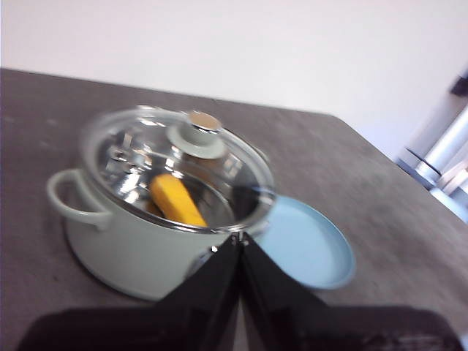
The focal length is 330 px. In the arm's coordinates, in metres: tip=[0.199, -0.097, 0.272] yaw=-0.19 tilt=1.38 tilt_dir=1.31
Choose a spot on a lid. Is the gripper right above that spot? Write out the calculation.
Lid: at (122, 153)
Going straight down, the gripper lands: below the picture
Gap right in the picture ≈ -0.100 m
Gap up in the picture ≈ 0.267 m
Picture right, in the arm's axes = (cos(yaw), sin(yaw)) = (cos(-0.19), sin(-0.19)) = (0.982, -0.189)
Picture up, in the arm's axes = (-sin(yaw), cos(yaw)) = (0.189, 0.982)
Move = gap right · picture right + gap up · picture up = -0.100 · (0.982, -0.189) + 0.267 · (0.189, 0.982) = (-0.048, 0.281) m
Target = tip + move = (0.199, -0.097) + (-0.048, 0.281) = (0.151, 0.184) m
Distance to move = √((-0.048)² + 0.281²) = 0.285 m
Lined up (within 0.02 m)? 0.285 ≥ 0.02, so no
